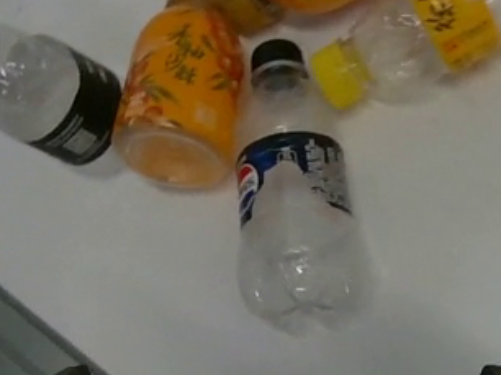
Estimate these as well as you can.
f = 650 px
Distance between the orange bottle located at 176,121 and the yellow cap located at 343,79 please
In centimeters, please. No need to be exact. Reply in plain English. Around 9 cm, point to point.
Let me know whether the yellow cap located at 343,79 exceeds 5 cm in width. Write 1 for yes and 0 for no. 0
